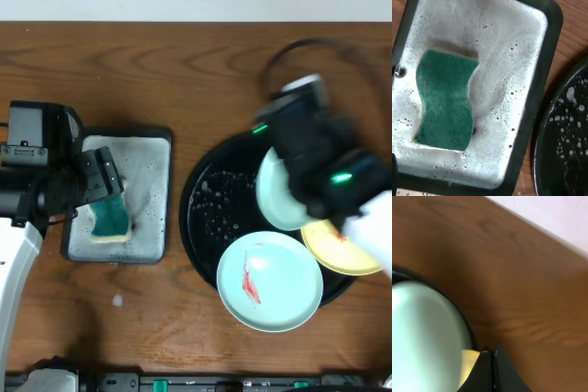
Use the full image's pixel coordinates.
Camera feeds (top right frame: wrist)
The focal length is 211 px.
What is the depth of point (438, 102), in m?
0.250
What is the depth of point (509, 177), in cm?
28.3
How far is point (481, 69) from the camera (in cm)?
27.9
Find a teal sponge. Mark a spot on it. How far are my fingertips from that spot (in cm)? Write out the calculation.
Where the fingertips would meet: pixel (479, 165), depth: about 9.5 cm
Teal sponge: pixel (446, 100), depth: about 25.2 cm
Ahead = object depth - fingertip depth = 25.2 - 9.5 = 15.7 cm
Right of the fingertips: about -4.2 cm
Down from the fingertips: about -2.2 cm
Total distance = sqrt(ahead^2 + right^2 + down^2) = sqrt(15.7^2 + (-4.2)^2 + (-2.2)^2) = 16.4 cm
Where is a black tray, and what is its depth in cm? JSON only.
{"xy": [577, 123], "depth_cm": 32.2}
